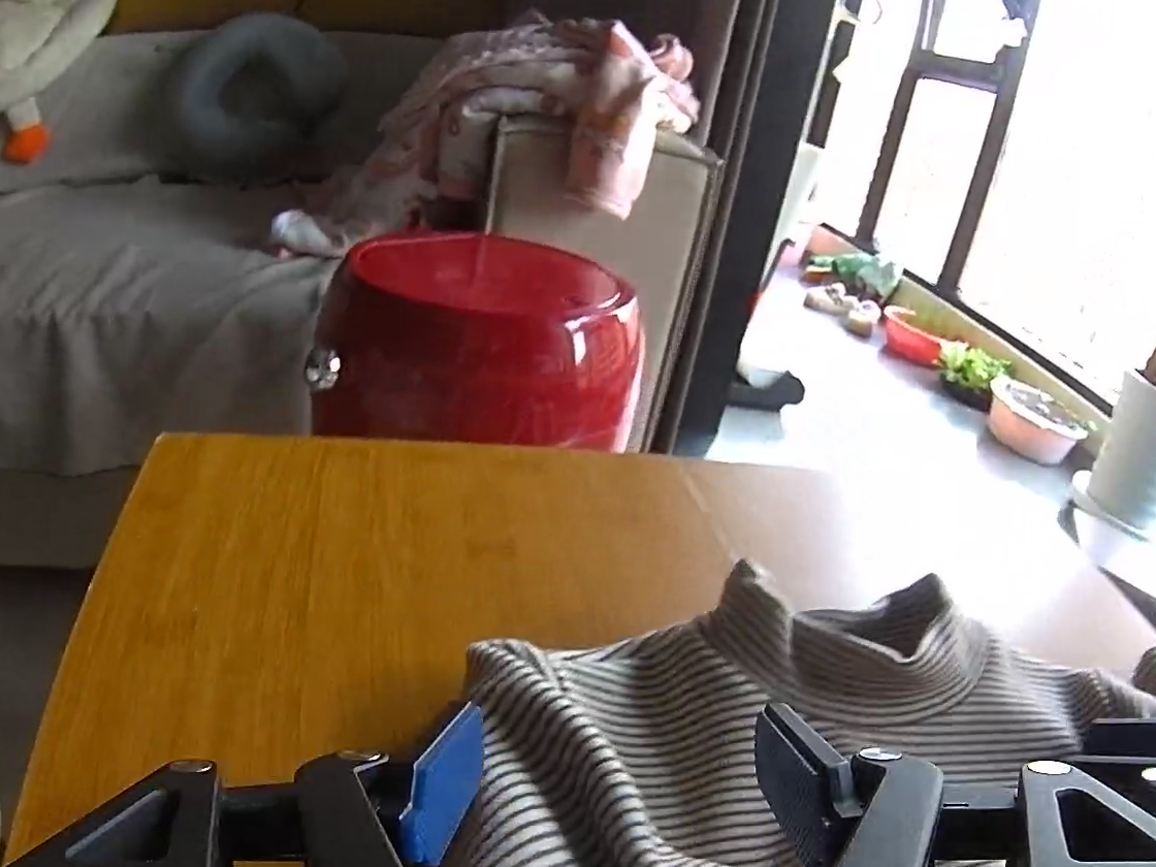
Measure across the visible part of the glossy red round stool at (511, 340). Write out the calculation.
True size ≈ 23.9 cm
Edges: (317, 330), (642, 347)
Apparent size = √((642 − 317)² + (347 − 330)²) = 325 px
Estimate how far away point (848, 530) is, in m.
0.39
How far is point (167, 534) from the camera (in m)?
0.28
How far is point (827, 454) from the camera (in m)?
1.77
